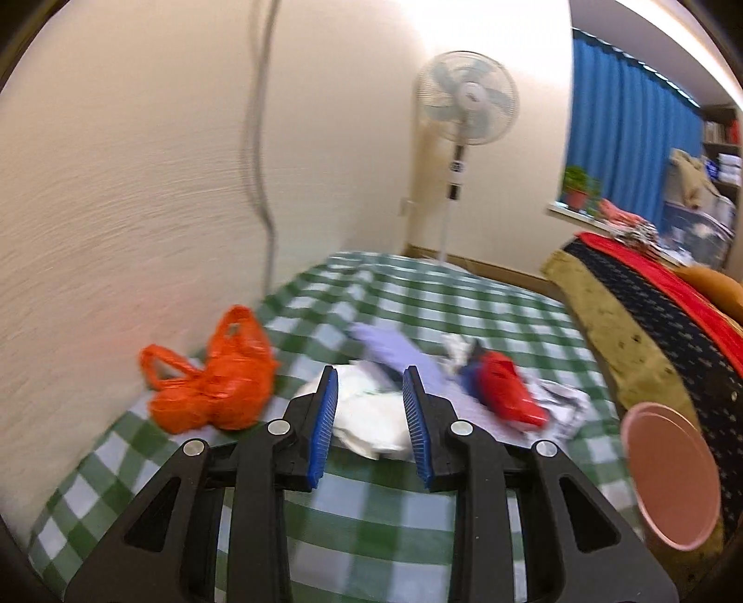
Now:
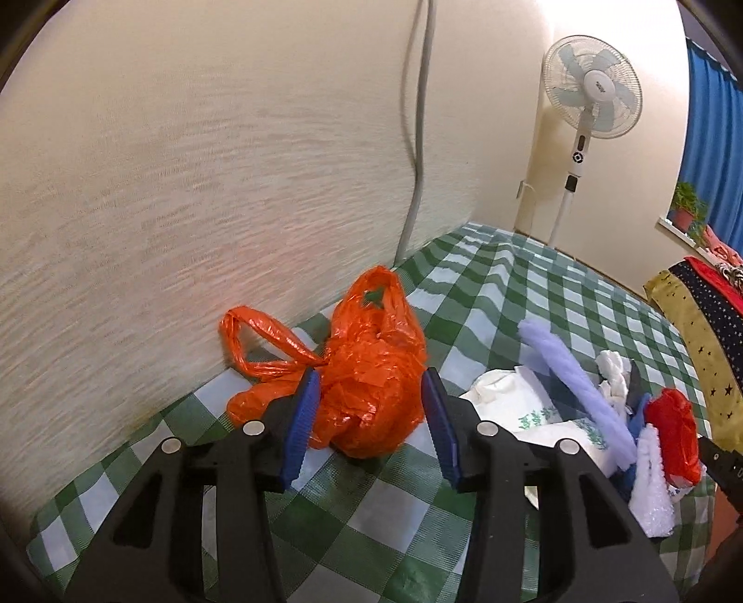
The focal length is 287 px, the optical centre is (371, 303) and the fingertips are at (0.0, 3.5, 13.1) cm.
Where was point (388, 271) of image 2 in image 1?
[244, 307]
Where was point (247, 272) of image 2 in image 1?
[145, 321]
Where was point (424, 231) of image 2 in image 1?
[289, 268]
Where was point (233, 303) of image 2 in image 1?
[144, 343]
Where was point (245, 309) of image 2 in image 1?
[154, 347]
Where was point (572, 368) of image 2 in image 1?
[394, 353]
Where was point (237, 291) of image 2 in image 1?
[143, 334]
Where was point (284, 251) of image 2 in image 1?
[171, 304]
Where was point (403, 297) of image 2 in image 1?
[259, 323]
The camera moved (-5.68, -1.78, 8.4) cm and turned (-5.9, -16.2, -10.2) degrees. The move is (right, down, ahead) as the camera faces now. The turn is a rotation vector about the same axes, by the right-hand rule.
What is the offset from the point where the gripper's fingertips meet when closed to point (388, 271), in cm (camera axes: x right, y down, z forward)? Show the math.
In image 1: (244, 307)
Lens distortion: too large to triangulate
Depth ≈ 19.6 cm
Right of the camera = (x - centre x) · depth / focal length = (388 - 371) · 19.6 / 287 = 1.2 cm
Down from the camera = (y - centre y) · depth / focal length = (271 - 303) · 19.6 / 287 = -2.2 cm
Offset = (right, down, depth) - fingertips = (1.2, -2.2, 19.6) - (0.0, 3.5, 13.1) = (1.2, -5.7, 6.5) cm
Between the fingers? no
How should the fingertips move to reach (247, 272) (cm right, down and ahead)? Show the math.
In image 1: (145, 321)
Lens distortion: too large to triangulate
Depth ≈ 15.6 cm
Right of the camera ≈ -7.2 cm
Down from the camera ≈ -1.8 cm
Offset = (right, down, depth) - fingertips = (-7.2, -1.8, 15.6) - (0.0, 3.5, 13.1) = (-7.2, -5.3, 2.5) cm
Between the fingers? no
